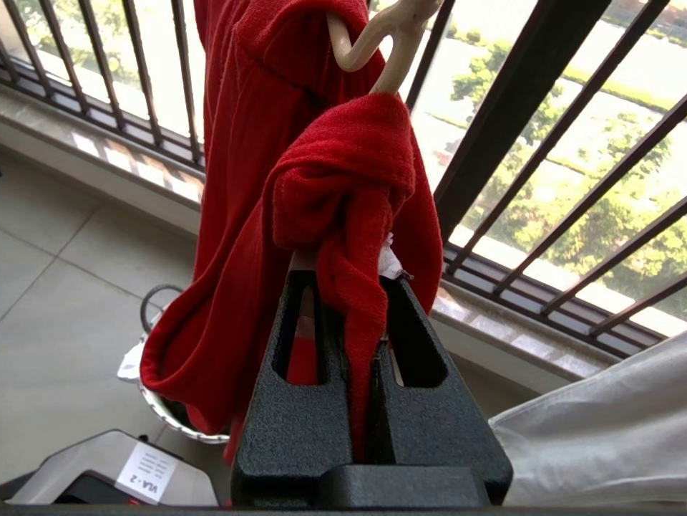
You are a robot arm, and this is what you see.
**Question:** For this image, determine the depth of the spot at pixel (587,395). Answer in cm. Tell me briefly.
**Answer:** I'd say 71.1 cm.

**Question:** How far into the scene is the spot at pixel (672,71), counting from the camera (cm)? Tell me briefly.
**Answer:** Its depth is about 71.5 cm.

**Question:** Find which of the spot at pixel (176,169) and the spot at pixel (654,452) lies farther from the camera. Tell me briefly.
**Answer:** The spot at pixel (176,169), it's more distant.

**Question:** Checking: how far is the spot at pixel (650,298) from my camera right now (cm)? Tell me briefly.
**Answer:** Close to 104.8 cm.

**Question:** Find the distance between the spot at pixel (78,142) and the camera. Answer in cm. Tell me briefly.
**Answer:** The depth is 132.3 cm.

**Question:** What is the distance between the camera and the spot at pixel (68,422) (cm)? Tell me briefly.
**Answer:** Roughly 118.4 cm.

